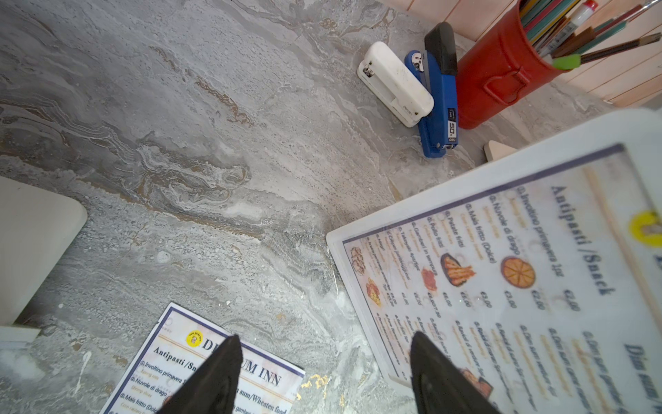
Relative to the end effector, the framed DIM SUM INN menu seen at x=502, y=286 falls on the right.
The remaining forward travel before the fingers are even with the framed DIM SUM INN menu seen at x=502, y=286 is 39 millimetres.
